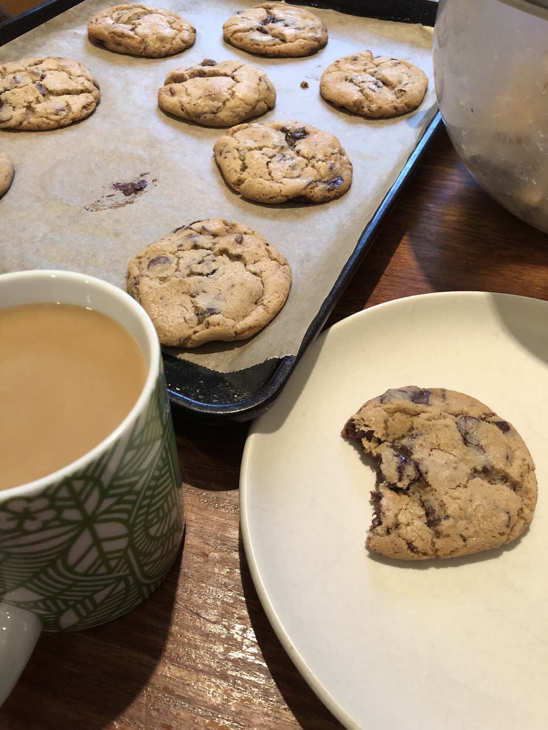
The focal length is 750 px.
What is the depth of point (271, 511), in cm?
29.5
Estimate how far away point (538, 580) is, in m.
0.283
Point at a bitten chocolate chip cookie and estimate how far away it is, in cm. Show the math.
Pixel: (442, 474)
Edges: (365, 403), (513, 539)
Size in the image = √((513 - 365)² + (539 - 403)²) = 201 px
Actual size ≈ 8.0 cm
Depth = focal length · actual size / size in the image = 750 · 8.0 / 201 = 29.9 cm
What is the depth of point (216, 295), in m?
0.388
